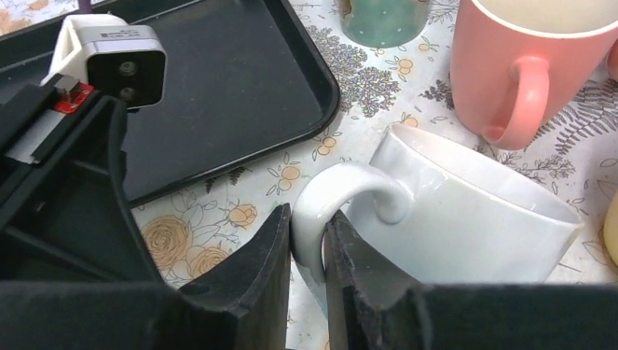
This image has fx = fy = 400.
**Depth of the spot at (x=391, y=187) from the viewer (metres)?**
The camera is 0.140 m from the spot at (x=391, y=187).

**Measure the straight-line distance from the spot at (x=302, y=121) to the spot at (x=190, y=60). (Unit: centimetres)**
Roughly 13.0 cm in a straight line.

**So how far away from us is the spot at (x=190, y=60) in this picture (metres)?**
Close to 0.358 m.

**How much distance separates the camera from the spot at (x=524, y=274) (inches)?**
I'd estimate 5.6 in.

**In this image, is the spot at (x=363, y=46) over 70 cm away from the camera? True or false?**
False.

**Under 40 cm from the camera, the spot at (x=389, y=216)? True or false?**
True.

